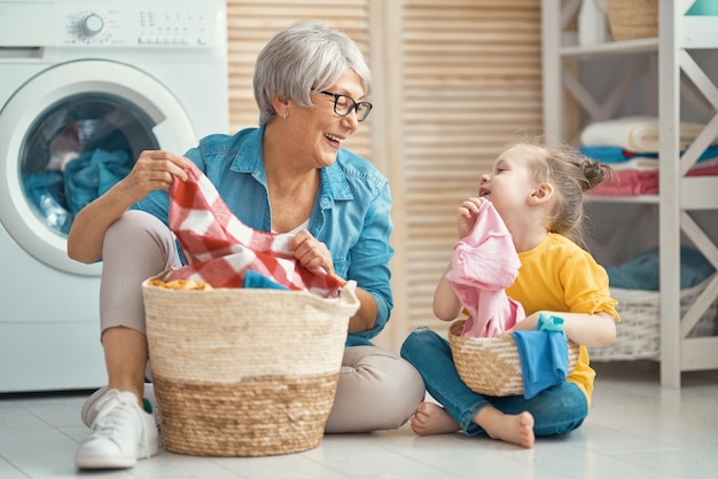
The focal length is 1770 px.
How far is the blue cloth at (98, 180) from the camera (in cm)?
407.3
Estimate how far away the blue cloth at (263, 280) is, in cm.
280.5
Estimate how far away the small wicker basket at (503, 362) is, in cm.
306.8
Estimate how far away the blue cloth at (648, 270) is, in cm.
449.2
